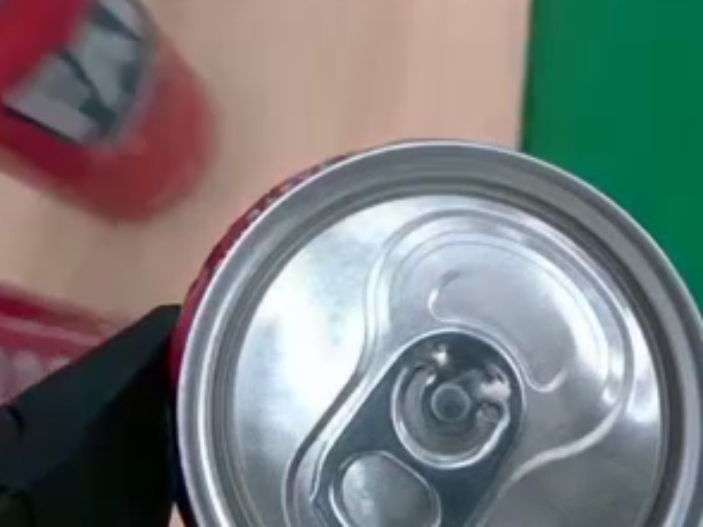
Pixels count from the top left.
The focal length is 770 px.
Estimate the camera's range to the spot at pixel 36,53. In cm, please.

Looks like 17.0 cm.

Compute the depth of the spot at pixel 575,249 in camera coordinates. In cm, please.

The depth is 9.3 cm.

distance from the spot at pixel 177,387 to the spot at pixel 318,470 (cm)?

About 1.8 cm, straight-line.

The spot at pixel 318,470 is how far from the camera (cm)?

Somewhere near 8.8 cm.

